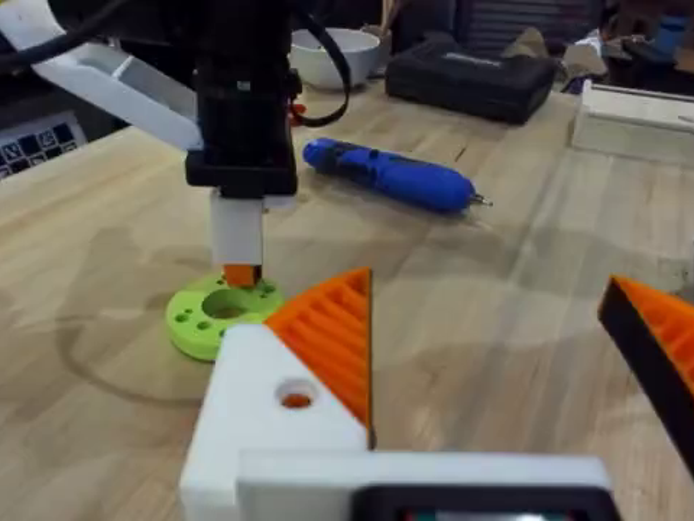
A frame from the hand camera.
Query: Give me the depth of pixel x=668, y=184. I need it in cm.
Result: 62.6 centimeters
Query: I want to know how far pixel x=19, y=158 is from the camera. I need it in cm.
Result: 150.8 centimeters
Query: Pixel x=493, y=135 or pixel x=109, y=290: which one is farther away from the camera?
Result: pixel x=493, y=135
